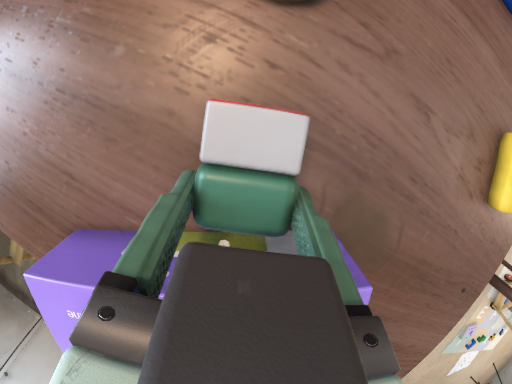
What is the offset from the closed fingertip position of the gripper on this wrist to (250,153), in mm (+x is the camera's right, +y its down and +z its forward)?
(4, -19, -33)

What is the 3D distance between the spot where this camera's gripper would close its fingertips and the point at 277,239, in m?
0.05

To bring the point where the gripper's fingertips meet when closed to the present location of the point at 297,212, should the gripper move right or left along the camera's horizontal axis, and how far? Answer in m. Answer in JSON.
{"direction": "right", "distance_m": 0.031}

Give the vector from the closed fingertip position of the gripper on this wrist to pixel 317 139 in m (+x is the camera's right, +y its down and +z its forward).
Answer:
(0.054, -0.039, 0.023)

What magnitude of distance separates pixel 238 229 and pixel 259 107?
0.225ft

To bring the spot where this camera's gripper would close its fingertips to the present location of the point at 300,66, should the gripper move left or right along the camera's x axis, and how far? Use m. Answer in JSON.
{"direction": "right", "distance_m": 0.040}

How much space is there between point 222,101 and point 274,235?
8.1 cm

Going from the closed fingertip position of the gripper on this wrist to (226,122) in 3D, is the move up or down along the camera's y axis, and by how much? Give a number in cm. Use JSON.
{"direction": "up", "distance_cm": 3.5}

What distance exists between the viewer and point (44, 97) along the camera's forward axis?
0.17 metres

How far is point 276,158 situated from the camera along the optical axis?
13.6 cm

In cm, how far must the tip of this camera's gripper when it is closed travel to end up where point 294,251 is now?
5.6

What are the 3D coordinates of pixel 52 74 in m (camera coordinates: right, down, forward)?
(-0.182, -0.105, 0.163)

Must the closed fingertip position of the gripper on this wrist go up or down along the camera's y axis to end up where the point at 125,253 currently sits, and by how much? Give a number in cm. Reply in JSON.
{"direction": "down", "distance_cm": 2.4}

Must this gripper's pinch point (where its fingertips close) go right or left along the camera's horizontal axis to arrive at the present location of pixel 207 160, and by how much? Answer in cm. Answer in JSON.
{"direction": "left", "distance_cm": 1.9}

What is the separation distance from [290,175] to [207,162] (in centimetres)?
4.7

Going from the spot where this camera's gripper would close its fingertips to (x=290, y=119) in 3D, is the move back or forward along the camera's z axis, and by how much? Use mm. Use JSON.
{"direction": "back", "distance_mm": 38}

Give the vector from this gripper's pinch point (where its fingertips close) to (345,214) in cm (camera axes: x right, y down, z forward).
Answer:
(8.3, 2.1, 4.1)

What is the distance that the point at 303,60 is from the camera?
6.84 inches

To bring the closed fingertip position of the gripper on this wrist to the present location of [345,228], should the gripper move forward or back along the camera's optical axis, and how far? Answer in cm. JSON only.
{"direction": "forward", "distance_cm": 4.4}

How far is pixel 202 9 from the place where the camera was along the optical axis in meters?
0.16
